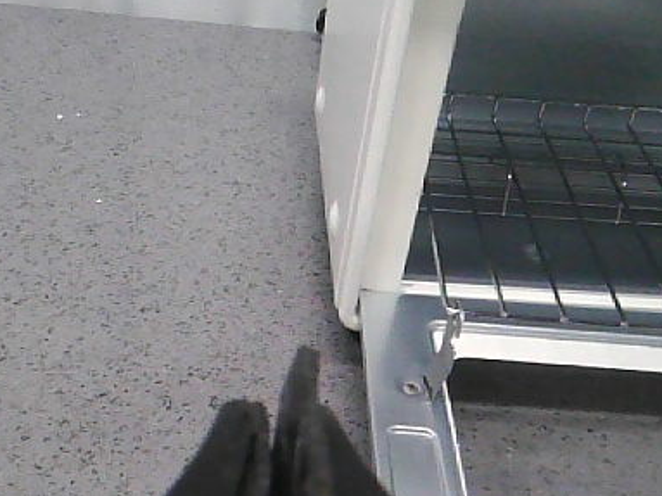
estimated depth of pixel column 317, row 206 - 494 mm
farther target (pixel column 488, row 168, pixel column 585, row 491) - Pixel column 488, row 168
pixel column 242, row 384 camera depth - 371 mm
point-to-point distance pixel column 488, row 168–pixel column 31, row 106 - 295 mm
